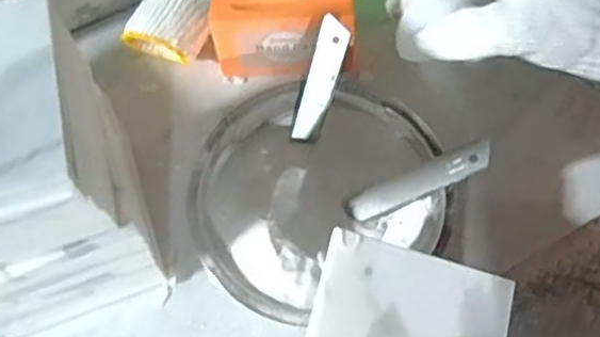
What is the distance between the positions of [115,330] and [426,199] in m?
0.195

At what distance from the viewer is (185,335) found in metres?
0.386

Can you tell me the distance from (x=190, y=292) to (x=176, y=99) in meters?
0.137

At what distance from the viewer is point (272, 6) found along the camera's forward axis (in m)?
0.415

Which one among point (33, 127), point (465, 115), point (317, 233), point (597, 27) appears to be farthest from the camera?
point (465, 115)

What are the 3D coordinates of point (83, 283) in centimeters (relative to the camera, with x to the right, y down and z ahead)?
(-11.7, 6.2, 36.2)

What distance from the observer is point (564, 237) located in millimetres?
404

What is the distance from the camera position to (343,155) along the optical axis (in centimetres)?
41.0

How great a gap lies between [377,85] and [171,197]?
158 millimetres

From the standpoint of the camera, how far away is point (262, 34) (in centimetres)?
42.4

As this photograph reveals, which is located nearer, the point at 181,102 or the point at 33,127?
the point at 33,127

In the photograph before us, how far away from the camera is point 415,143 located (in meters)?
0.397

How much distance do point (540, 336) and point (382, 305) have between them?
0.113m

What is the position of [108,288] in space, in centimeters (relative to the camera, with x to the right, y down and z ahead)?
(-10.8, 6.7, 37.5)

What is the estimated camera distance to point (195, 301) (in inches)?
15.53

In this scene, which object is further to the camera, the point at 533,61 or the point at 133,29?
the point at 133,29

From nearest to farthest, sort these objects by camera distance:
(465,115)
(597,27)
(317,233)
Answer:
(597,27)
(317,233)
(465,115)

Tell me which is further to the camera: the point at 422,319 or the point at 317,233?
the point at 317,233

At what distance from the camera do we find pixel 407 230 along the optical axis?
38.0 cm

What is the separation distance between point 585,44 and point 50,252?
0.940 ft

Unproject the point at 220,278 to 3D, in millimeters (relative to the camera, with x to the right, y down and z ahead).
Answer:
(-43, 59, 360)

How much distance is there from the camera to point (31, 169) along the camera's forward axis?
25.6 cm

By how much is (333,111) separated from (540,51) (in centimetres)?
13.1
